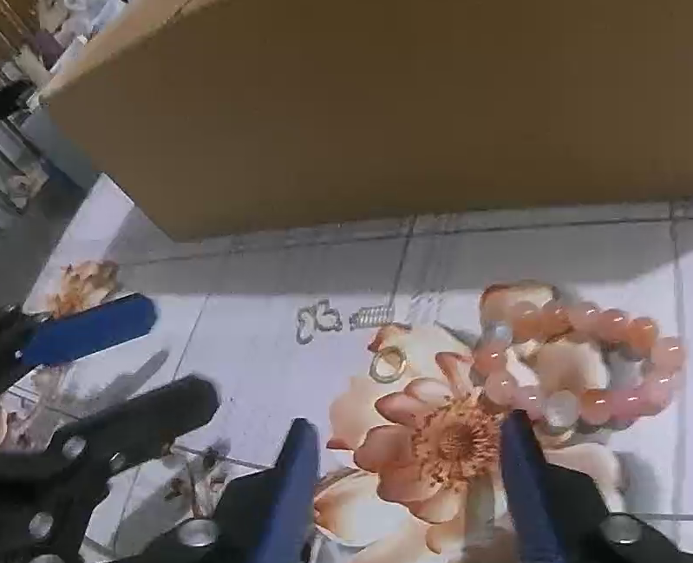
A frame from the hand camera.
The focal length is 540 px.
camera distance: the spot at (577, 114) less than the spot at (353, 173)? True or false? True
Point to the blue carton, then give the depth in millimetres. Not visible
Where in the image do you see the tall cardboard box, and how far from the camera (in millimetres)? (481, 74), 143 millimetres
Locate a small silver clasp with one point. (373, 316)
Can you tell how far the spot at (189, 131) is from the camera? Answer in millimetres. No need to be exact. 206
